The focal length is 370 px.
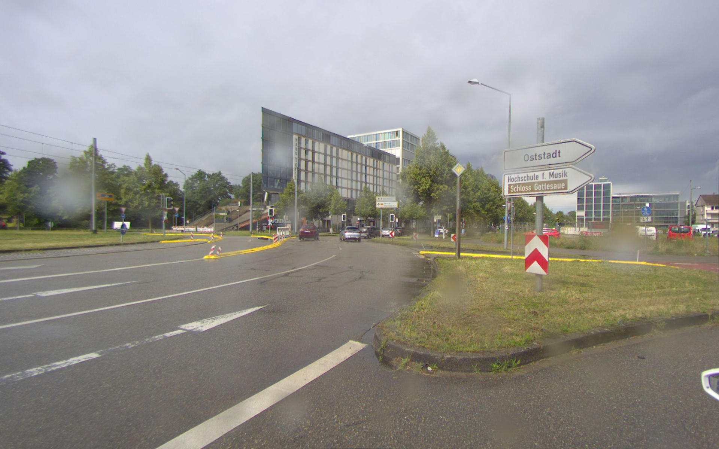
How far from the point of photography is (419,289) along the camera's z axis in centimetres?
793

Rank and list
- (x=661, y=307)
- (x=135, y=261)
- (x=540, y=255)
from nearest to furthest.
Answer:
(x=661, y=307) → (x=540, y=255) → (x=135, y=261)

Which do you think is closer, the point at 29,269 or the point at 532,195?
the point at 532,195

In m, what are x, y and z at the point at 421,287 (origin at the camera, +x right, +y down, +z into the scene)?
(1.26, 1.23, 7.89)

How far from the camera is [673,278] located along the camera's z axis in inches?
371

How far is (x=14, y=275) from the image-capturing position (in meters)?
8.46

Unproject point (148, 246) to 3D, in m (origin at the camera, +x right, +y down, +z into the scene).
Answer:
(-10.05, 0.85, 17.33)

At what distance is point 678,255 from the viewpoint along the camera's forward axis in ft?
62.6

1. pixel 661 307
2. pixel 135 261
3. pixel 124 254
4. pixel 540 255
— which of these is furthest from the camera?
pixel 124 254

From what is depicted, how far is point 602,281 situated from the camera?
871 cm

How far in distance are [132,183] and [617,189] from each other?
6757cm

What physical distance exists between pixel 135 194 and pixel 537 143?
63.9 meters

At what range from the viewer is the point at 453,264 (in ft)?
39.0

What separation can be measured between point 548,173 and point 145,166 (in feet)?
215

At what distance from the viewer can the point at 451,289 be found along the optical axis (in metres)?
7.34

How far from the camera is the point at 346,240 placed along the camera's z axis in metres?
34.1

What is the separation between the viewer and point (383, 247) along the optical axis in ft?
106

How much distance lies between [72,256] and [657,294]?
1634 cm

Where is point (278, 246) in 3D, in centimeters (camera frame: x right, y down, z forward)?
(-618, 135, 2706)

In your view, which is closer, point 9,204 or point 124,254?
point 124,254

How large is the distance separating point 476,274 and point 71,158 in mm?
68958

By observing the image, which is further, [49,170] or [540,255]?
[49,170]

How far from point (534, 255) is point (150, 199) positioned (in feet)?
213
